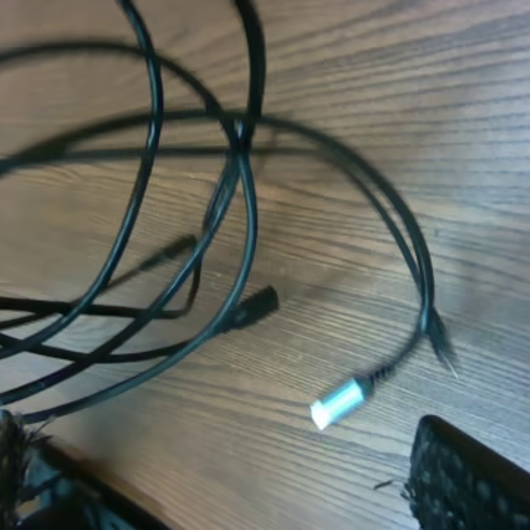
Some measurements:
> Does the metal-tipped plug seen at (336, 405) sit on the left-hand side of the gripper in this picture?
No
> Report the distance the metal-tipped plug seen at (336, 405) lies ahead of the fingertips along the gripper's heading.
21.0 centimetres in the pointing direction.
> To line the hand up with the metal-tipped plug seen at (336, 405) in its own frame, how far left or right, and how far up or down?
It's 8.2 centimetres to the right and 17.5 centimetres down.
